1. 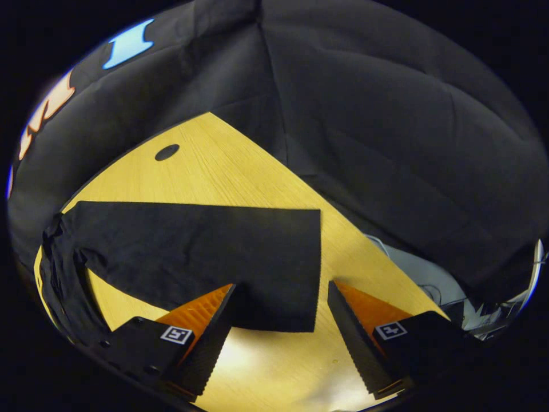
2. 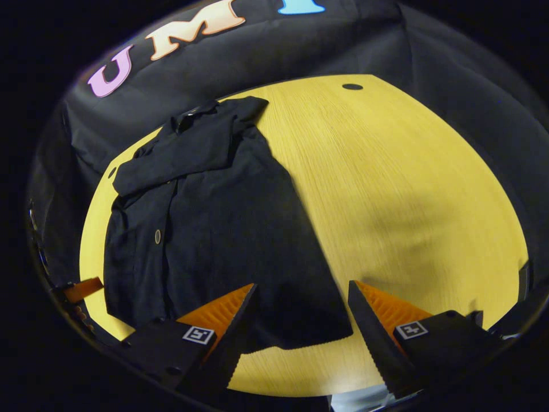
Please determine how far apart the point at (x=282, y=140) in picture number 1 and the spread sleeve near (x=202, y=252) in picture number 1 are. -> 854 mm
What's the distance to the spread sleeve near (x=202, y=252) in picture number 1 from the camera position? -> 173 mm
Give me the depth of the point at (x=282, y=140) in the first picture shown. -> 905 mm
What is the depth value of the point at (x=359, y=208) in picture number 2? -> 201 mm
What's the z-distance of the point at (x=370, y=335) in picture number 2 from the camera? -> 74 mm
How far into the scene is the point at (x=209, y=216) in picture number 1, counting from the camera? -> 201 mm
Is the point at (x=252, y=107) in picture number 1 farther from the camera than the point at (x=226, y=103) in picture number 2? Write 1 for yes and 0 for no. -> 1
